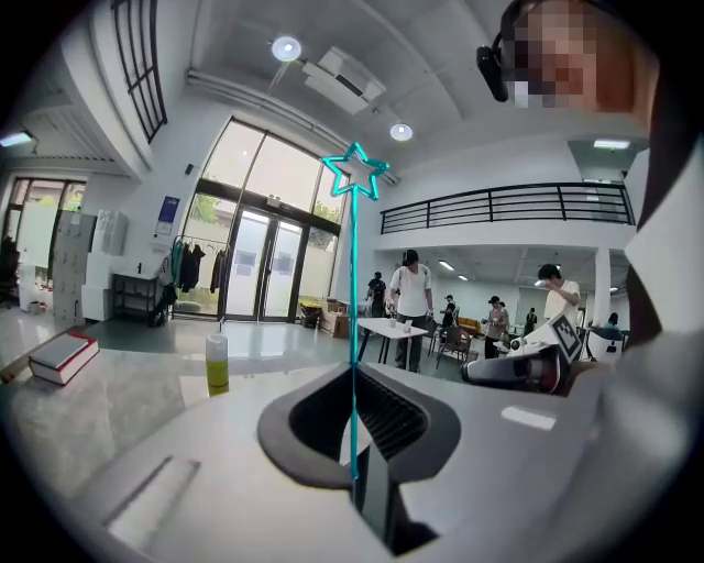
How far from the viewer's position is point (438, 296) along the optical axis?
7.220m

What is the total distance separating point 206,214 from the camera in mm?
2472

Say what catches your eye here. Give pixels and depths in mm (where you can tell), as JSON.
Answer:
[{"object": "star", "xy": [354, 173], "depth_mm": 4338}, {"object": "stick", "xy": [354, 288]}]

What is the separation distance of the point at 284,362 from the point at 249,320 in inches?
69.92

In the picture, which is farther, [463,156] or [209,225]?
[463,156]

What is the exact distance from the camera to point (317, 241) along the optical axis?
4071 mm

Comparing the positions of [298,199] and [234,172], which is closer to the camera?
[234,172]

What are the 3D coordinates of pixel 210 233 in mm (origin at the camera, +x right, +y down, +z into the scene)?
(-2715, -902, 2573)

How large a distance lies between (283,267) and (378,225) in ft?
10.148

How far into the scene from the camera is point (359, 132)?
3.951 metres

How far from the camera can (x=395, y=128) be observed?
3.064 metres

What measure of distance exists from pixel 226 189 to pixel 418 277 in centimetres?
390.6

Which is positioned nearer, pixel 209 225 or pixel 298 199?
pixel 209 225

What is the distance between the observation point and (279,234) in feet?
11.476

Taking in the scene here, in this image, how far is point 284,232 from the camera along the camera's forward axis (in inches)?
140.04

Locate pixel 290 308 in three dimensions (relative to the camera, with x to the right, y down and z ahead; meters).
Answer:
(-1.417, 0.663, 3.727)

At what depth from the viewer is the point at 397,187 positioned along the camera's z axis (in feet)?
15.558

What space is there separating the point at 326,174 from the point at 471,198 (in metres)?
3.727
